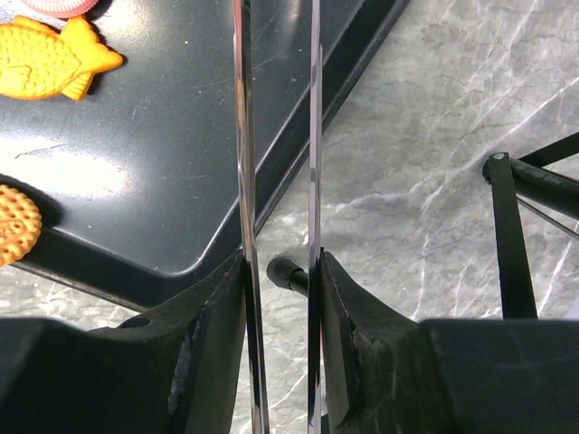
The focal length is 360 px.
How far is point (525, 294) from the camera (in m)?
0.138
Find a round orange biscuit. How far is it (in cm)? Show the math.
Pixel: (21, 221)
Edge pixels: (20, 193), (20, 259)
Span in pixels = 259 - 193 = 66 px
Physical span ≈ 3.7 cm
Distance from the camera = focal length * physical span / span in pixels = 360 * 3.7 / 66 = 20.2 cm
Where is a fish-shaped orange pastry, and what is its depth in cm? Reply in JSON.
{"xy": [45, 63], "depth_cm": 16.5}
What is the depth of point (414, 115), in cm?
22.4
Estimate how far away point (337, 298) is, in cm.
9.4
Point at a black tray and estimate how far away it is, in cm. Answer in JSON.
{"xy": [128, 169], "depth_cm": 20.5}
